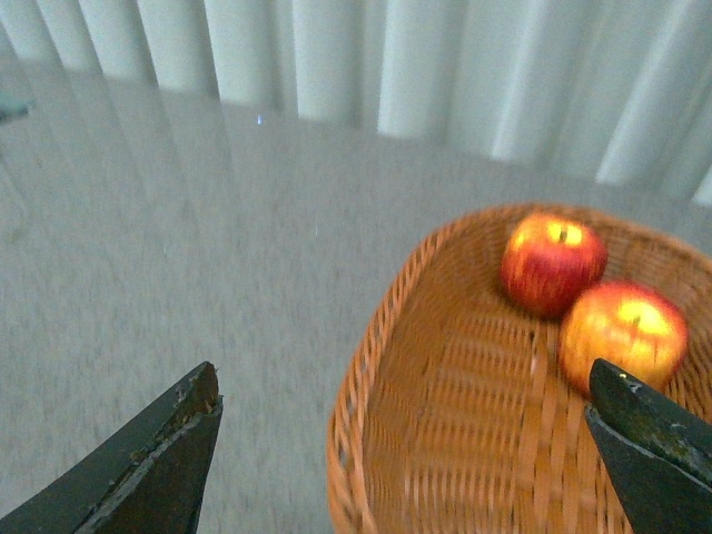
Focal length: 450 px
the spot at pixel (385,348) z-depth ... 0.252 m
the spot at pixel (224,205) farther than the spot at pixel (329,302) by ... 0.116 m
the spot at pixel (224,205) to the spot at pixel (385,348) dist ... 0.309 m
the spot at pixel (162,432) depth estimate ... 0.075 m
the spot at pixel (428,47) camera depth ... 0.553 m
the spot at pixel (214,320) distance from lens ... 0.355 m
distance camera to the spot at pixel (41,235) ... 0.442 m
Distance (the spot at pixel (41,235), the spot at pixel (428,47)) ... 0.488 m
